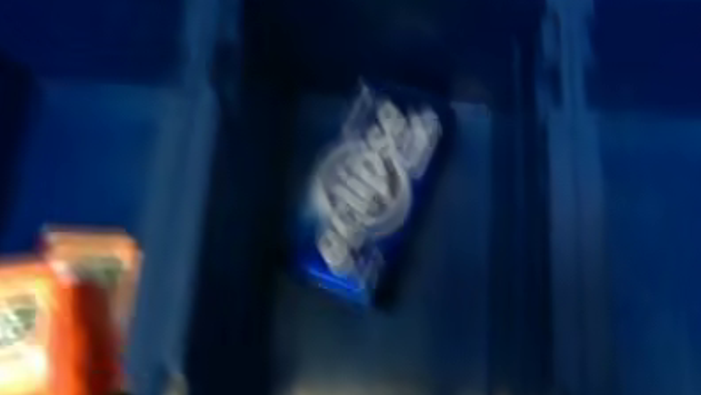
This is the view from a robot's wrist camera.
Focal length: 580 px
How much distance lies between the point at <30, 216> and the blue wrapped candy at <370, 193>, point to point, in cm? 12.5 cm
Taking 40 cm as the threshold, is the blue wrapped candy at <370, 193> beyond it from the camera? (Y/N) N
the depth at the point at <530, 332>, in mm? 158 mm
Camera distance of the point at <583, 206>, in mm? 140 mm
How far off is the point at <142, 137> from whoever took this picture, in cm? 24.1 cm
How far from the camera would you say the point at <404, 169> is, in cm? 20.7 cm
